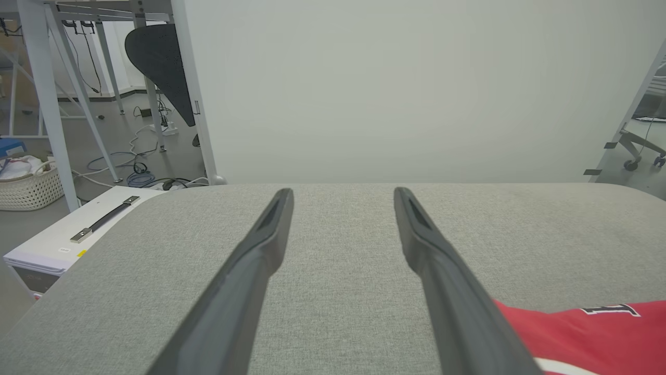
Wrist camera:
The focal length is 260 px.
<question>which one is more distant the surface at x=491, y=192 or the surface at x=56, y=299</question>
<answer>The surface at x=491, y=192 is further away.</answer>
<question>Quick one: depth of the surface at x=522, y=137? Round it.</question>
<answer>Roughly 71 centimeters.</answer>
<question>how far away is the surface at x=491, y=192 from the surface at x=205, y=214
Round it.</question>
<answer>roughly 51 centimeters</answer>
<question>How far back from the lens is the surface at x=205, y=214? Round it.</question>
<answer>I'd estimate 40 centimeters.</answer>
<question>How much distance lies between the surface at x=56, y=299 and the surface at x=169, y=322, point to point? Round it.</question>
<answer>Approximately 16 centimeters.</answer>
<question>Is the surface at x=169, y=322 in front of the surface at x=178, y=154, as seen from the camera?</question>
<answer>Yes.</answer>
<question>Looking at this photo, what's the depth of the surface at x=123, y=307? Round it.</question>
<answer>Estimated at 26 centimeters.</answer>
